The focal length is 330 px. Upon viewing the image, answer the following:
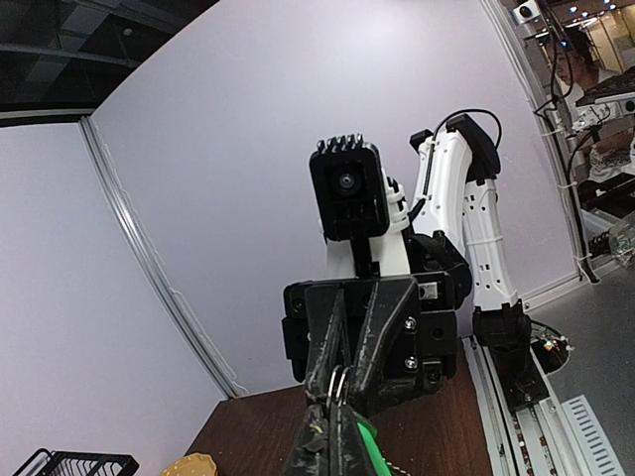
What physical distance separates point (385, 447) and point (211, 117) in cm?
76.5

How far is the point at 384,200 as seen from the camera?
0.172 m

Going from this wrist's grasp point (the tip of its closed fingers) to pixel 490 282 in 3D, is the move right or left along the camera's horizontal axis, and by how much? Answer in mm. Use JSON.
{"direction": "right", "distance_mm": 240}

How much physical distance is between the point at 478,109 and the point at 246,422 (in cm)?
88.1

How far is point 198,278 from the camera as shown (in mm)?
843

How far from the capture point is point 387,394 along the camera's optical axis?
5.64 inches

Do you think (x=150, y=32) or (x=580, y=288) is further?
(x=150, y=32)

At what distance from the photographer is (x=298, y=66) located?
0.628 metres

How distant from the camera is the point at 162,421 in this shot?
0.684m

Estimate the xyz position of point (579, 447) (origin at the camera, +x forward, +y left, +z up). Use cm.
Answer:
(29.5, -33.1, -26.2)

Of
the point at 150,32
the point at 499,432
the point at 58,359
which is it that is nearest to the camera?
the point at 499,432

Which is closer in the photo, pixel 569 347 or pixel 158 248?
pixel 569 347

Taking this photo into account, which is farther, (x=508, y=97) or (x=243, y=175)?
(x=243, y=175)

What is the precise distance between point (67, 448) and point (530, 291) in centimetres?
104.5

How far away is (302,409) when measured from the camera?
2.298 feet

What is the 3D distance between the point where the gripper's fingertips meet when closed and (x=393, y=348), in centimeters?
7.3

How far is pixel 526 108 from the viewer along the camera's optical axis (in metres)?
0.555

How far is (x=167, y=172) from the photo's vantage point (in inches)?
30.23

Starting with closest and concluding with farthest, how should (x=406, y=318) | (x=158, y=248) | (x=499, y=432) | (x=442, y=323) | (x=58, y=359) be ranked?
(x=406, y=318) < (x=442, y=323) < (x=499, y=432) < (x=58, y=359) < (x=158, y=248)

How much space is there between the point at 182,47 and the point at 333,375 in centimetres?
83.8

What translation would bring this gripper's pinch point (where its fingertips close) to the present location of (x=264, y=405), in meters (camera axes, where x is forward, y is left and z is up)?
(0.685, 0.161, -0.349)

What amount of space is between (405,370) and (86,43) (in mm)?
3134

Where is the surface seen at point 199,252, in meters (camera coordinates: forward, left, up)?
(0.817, 0.327, -0.012)

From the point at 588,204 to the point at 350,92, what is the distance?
868 mm

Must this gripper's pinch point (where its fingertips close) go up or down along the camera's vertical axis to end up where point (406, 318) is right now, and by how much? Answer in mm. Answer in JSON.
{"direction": "up", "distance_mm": 19}

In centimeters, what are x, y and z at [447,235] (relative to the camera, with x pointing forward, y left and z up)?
(32.3, -12.2, 1.2)

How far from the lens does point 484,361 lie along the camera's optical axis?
1.858ft
